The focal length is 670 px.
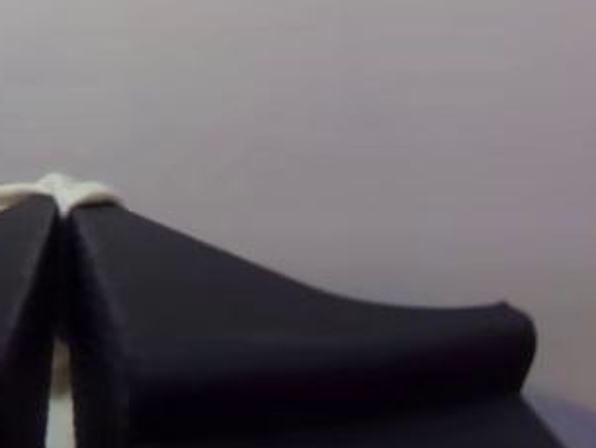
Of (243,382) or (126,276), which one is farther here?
(126,276)

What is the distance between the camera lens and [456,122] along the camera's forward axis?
0.653 metres

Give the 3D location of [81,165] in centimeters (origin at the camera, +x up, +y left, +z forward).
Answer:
(6.1, 23.0, 68.9)

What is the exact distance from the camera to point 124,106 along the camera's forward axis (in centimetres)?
66.0

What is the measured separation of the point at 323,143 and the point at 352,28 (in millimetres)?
116

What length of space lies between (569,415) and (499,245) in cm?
27.8

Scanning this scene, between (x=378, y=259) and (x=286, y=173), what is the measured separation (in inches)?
5.43

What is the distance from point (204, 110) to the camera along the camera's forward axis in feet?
2.157

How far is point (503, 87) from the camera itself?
0.638 metres

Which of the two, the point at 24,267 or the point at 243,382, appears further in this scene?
the point at 24,267

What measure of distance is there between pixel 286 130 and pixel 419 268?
0.211m

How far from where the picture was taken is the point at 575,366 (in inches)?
29.96

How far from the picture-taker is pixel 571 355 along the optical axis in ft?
2.477

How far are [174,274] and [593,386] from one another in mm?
835

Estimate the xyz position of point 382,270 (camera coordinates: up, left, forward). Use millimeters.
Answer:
(-52, -91, 720)

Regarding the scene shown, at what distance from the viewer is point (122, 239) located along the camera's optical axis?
74mm

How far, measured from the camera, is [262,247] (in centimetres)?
71.5

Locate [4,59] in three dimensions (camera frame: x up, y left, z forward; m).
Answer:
(0.170, 0.308, 0.645)

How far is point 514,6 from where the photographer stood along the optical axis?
1.986 ft

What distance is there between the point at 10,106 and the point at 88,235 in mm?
666
